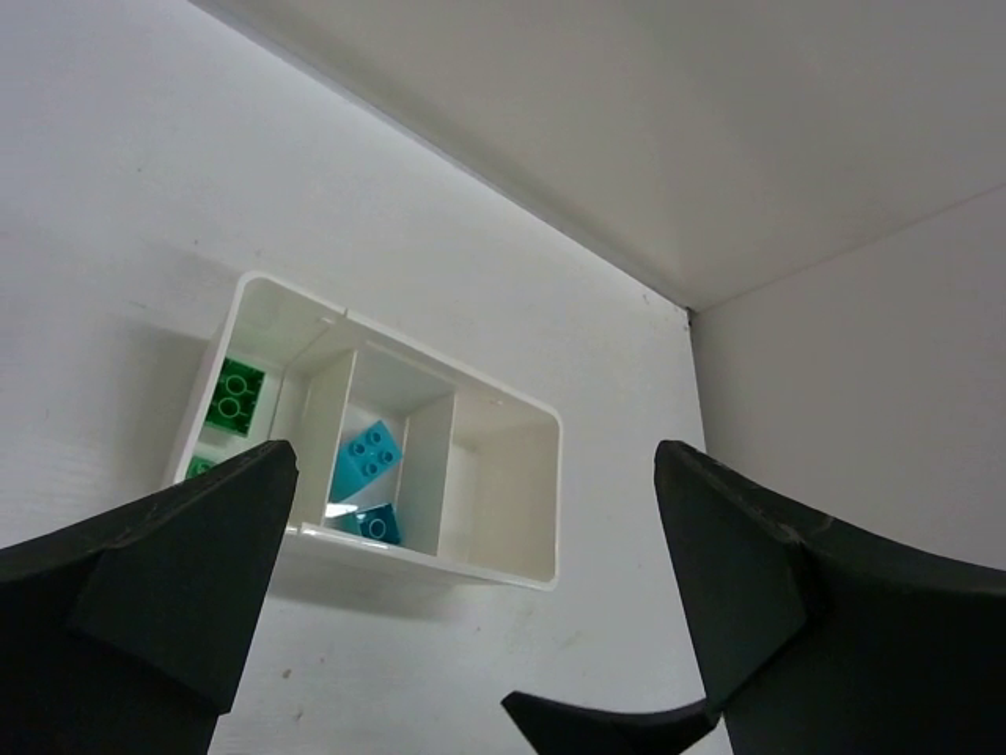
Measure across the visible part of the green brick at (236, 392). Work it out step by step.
True size ≈ 4.4 cm
Opposite edges: (225, 430), (245, 366)
Size in the image = sqrt((245 - 225)^2 + (430 - 366)^2) = 67 px
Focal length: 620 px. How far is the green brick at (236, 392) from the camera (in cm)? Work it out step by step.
Depth = focal length * true size / size in the image = 620 * 4.4 / 67 = 40.7 cm
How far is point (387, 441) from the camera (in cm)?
43.6
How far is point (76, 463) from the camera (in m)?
0.341
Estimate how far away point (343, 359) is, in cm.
41.6
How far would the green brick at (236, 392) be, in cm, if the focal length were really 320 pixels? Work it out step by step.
Depth = focal length * true size / size in the image = 320 * 4.4 / 67 = 21.0 cm
